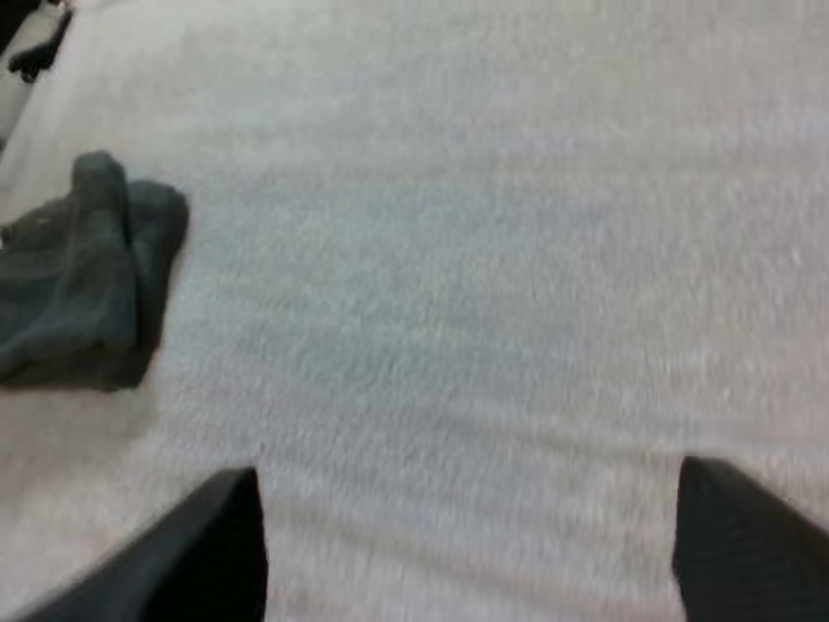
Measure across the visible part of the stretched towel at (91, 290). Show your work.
Physical span ~ 16.8 cm
Opposite edges: (89, 386), (96, 152)
Span in the image = sqrt((96 - 89)**2 + (386 - 152)**2) = 234 px
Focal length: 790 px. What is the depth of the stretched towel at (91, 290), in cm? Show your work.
Depth = focal length * physical span / span in the image = 790 * 16.8 / 234 = 56.7 cm
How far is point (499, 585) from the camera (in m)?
0.39
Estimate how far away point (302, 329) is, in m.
0.51
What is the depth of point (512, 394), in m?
0.42
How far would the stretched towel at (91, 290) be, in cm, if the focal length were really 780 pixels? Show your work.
Depth = focal length * physical span / span in the image = 780 * 16.8 / 234 = 56.0 cm
